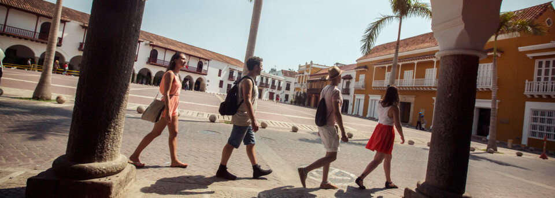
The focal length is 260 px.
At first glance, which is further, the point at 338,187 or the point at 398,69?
the point at 398,69

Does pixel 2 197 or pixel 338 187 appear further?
pixel 338 187

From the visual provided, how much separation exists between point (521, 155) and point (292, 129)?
953 cm

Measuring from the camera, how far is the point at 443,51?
270 centimetres

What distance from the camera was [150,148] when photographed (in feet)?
13.9

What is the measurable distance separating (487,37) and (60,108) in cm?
953

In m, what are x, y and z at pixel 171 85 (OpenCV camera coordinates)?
(-1.36, -0.17, 3.35)

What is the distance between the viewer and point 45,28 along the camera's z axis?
96.6 ft

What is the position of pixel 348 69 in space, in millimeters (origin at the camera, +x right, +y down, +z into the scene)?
(10159, -4188, 37312)

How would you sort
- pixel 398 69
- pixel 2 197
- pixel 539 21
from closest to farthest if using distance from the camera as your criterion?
pixel 2 197 < pixel 539 21 < pixel 398 69

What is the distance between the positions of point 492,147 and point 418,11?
21.1ft

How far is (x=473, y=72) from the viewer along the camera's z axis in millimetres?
2535

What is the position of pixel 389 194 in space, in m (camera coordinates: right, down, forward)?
(1.46, 1.24, 3.38)

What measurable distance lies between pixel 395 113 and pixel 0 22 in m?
38.5

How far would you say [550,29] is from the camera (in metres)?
15.5

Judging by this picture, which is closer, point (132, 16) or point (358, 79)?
point (132, 16)

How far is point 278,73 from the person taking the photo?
68.8 meters

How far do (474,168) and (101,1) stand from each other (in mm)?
7644

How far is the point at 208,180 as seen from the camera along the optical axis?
307 cm

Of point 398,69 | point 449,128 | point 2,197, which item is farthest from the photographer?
point 398,69

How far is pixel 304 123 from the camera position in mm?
12922

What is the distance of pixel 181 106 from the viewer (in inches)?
489

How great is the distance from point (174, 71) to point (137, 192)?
5.30ft
